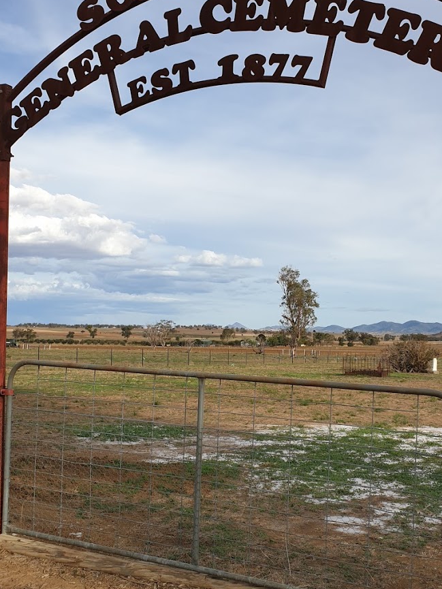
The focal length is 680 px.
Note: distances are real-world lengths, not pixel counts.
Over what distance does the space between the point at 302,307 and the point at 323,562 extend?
61.2 meters

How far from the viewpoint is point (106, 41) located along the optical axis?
215 inches

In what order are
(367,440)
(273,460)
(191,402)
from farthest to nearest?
(191,402) > (367,440) > (273,460)

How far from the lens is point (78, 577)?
4.62 meters

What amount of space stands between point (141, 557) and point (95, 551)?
47cm

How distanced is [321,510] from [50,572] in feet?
9.77

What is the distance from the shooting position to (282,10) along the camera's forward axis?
187 inches

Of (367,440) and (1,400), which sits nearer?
(1,400)

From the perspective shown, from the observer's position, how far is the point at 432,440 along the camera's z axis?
439 inches

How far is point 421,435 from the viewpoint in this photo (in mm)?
11496

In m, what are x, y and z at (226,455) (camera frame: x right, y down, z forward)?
(0.08, 2.26, 9.40)

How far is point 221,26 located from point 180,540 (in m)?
4.10

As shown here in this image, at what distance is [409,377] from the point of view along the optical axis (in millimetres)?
31169

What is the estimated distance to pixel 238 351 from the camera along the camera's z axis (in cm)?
5679

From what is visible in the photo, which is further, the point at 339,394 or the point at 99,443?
the point at 339,394

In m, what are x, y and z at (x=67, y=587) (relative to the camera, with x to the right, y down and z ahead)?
(-1.02, 1.95, 4.45)

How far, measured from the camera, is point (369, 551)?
5.42 m

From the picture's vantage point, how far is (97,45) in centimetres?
549

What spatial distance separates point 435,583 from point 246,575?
53.5 inches

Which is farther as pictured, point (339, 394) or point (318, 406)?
point (339, 394)

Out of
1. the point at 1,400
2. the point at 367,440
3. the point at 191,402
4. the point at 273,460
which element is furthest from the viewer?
the point at 191,402

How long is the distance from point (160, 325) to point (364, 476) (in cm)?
6803

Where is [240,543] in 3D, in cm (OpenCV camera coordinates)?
(17, 209, 561)
